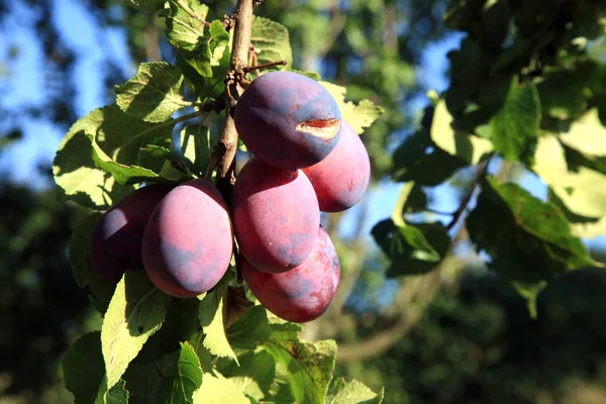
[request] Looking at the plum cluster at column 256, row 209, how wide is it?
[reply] approximately 10.9cm
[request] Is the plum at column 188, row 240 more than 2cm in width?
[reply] yes
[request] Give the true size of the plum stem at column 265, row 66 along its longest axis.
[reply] approximately 1.8cm
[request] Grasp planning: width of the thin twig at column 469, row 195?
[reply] approximately 0.3cm
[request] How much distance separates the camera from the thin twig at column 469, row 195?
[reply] approximately 51.7cm
